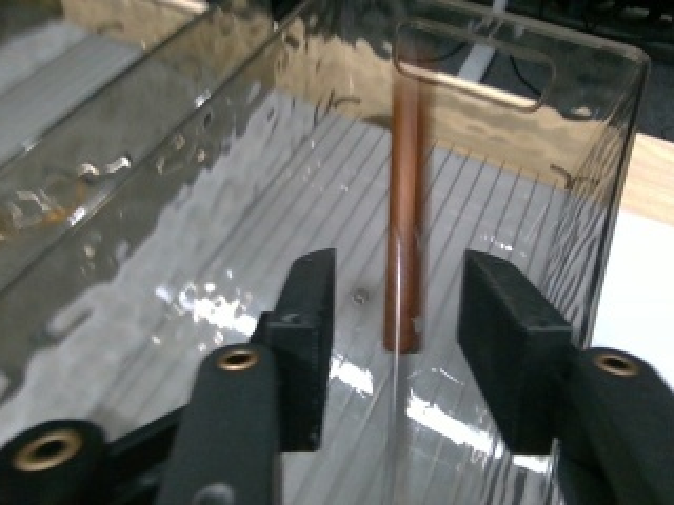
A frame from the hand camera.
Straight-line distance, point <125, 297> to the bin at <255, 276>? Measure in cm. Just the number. 5.8
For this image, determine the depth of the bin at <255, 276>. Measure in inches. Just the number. 8.6
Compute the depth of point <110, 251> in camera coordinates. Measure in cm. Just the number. 16.4
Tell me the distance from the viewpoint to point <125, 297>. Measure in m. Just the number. 0.181
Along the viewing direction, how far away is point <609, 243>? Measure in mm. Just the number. 138
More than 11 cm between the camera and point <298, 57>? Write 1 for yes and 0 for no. 1
